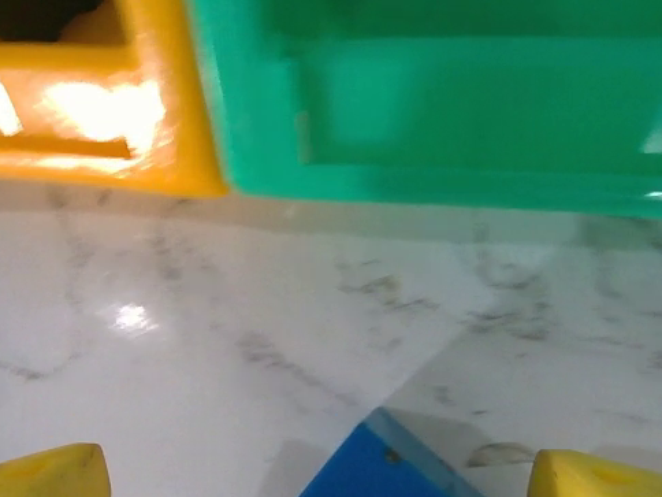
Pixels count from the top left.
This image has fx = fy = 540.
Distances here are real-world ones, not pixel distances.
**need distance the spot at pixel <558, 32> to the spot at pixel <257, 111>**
3.1 inches

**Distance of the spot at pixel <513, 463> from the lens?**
4.4 inches

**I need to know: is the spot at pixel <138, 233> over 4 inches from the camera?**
Yep

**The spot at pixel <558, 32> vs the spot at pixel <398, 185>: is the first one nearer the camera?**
Nope

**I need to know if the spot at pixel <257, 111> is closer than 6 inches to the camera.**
Yep

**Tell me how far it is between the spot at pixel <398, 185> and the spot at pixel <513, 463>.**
2.5 inches

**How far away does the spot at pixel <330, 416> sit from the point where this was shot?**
4.7 inches

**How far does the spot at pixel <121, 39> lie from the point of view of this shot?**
5.8 inches

